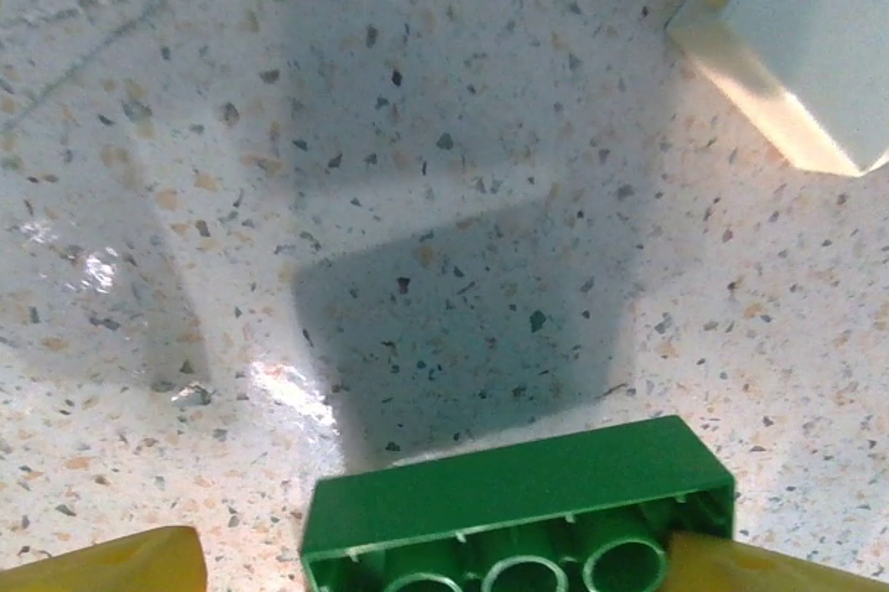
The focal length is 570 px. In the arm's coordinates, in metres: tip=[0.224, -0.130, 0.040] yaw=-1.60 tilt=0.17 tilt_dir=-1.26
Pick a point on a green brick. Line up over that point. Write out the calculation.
Green brick: at (481, 563)
Spot straight below the gripper: (428, 560)
Gap right in the picture: about 0.007 m
Gap up in the picture: about 0.005 m
Picture right, in the arm's axes = (cos(yaw), sin(yaw)) = (cos(-1.60), sin(-1.60)) = (-0.029, -1.000)
Picture up, in the arm's axes = (-sin(yaw), cos(yaw)) = (1.000, -0.029)
Move = gap right * picture right + gap up * picture up = 0.007 * (-0.029, -1.000) + 0.005 * (1.000, -0.029) = (0.005, -0.007) m
Target = tip + move = (0.224, -0.130) + (0.005, -0.007) = (0.229, -0.137) m
Distance to move = sqrt(0.005^2 + (-0.007)^2) = 0.009 m
Lined up already (within 0.02 m)? 0.009 < 0.02, so yes
